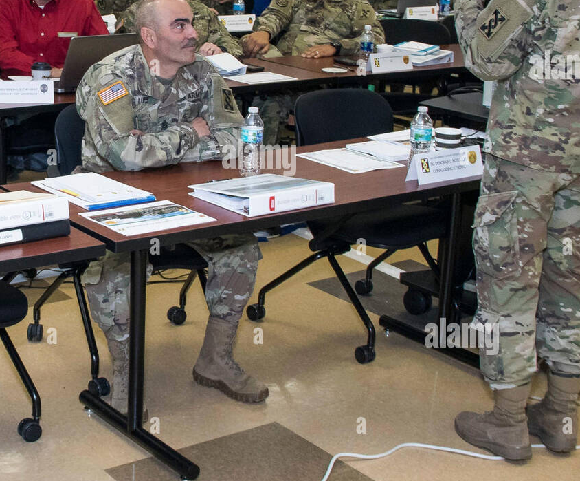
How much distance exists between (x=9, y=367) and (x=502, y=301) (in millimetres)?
1781

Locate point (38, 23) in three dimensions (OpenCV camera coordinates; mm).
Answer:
(-1334, -1149, 5056)

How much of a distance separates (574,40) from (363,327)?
1.78 metres

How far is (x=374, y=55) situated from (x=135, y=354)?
2.90 m

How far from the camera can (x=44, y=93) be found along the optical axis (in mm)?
4283

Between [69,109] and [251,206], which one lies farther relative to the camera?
[69,109]

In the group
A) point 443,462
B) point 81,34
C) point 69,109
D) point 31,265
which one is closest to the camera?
point 31,265

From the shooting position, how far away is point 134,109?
335 cm

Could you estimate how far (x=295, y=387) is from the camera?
353 centimetres

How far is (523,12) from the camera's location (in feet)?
8.86

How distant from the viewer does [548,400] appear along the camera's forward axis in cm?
320

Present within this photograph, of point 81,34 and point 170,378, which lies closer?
point 170,378

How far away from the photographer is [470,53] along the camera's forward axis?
281 cm

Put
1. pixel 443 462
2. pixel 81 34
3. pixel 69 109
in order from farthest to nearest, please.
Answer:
1. pixel 81 34
2. pixel 69 109
3. pixel 443 462

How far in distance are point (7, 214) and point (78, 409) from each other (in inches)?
40.1

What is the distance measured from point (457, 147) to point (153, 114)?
1083 millimetres

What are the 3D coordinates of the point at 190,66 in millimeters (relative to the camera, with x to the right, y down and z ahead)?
(-363, -636, 3519)

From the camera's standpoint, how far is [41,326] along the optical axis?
12.5ft

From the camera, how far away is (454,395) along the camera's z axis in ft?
11.6

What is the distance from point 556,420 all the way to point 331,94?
5.47 ft

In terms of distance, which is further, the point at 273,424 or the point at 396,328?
the point at 396,328

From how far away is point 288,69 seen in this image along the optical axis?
17.5ft

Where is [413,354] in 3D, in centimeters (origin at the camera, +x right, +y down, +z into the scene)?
(48, 45, 387)
